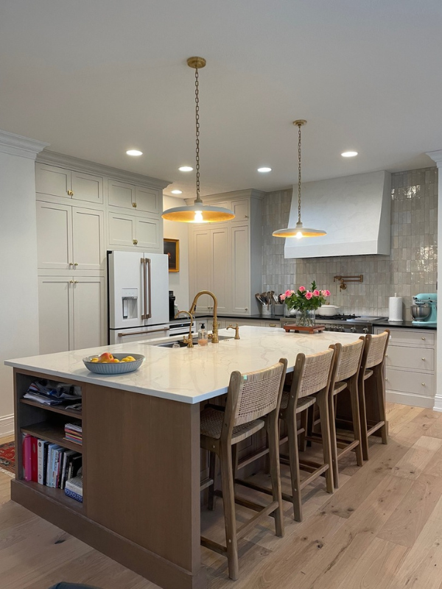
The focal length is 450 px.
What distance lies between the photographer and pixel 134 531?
2104 mm

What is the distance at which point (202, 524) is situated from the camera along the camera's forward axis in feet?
8.02

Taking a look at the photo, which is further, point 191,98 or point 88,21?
point 191,98

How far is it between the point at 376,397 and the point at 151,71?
118 inches

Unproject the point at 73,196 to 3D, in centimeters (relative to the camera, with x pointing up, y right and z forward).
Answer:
(101, -152, 464)

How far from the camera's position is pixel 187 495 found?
1.88 metres

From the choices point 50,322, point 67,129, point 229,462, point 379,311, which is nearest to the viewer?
point 229,462

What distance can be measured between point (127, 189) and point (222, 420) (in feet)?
12.2

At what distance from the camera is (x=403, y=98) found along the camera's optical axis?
3.14m

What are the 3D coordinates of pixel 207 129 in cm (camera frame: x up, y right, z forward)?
(138, -11, 377)

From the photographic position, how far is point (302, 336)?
3.88 meters

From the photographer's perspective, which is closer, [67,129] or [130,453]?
[130,453]

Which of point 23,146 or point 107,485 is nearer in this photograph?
point 107,485

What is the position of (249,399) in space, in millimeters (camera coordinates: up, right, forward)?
(-477, 129, 2051)

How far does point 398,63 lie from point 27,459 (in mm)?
3211

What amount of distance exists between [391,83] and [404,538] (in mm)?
2689

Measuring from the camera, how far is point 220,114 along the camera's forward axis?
3434 millimetres

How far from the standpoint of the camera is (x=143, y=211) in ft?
17.9

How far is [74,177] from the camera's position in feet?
15.3

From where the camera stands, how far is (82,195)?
4738mm

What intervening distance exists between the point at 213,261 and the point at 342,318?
2.19m

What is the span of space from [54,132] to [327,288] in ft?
12.2

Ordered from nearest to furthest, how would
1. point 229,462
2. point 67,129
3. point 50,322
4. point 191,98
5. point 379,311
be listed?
point 229,462 < point 191,98 < point 67,129 < point 50,322 < point 379,311
